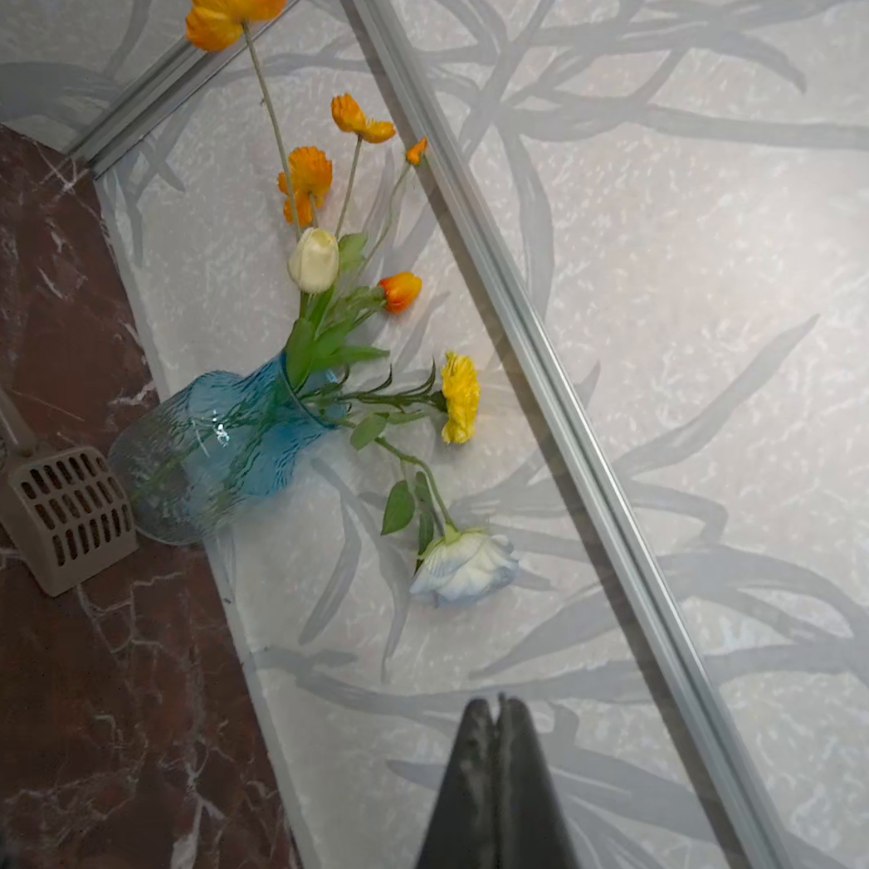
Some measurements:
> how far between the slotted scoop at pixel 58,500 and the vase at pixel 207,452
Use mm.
110 mm
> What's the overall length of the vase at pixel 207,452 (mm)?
176 mm
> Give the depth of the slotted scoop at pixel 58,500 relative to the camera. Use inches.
17.1 in
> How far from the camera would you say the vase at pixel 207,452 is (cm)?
49.9 cm
